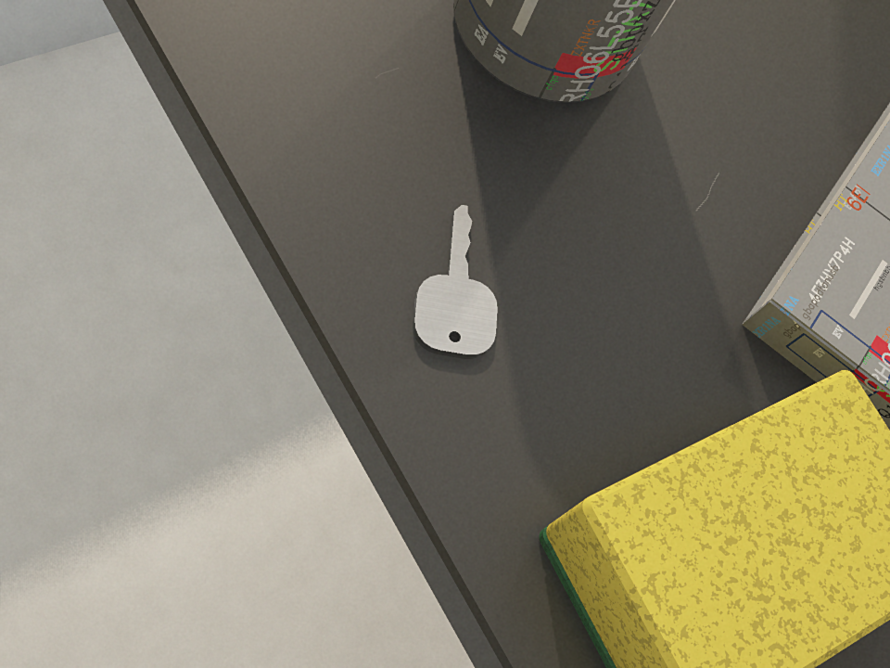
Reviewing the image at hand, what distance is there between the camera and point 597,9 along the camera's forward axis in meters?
0.338

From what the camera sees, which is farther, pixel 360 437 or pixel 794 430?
pixel 360 437

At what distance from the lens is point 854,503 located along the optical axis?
30.3 cm

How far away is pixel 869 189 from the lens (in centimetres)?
38.1

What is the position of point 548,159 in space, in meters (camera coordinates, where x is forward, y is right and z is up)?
(0.377, 0.038, 0.064)

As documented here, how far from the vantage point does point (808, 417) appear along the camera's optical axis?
0.311 meters

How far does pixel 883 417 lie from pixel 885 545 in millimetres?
71

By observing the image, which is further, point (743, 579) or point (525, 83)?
point (525, 83)

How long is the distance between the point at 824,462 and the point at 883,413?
0.212 ft

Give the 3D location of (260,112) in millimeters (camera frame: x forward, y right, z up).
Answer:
(356, -63, 76)

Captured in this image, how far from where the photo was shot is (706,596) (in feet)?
0.921

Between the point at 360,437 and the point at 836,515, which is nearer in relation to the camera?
the point at 836,515

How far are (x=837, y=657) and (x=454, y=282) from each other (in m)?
0.170

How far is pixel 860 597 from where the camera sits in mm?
292

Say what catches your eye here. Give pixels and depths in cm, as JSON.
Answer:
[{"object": "key", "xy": [455, 303], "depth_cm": 34.0}]

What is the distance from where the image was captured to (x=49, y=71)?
104.7cm

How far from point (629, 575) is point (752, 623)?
3.7cm

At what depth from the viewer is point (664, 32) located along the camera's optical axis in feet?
1.364
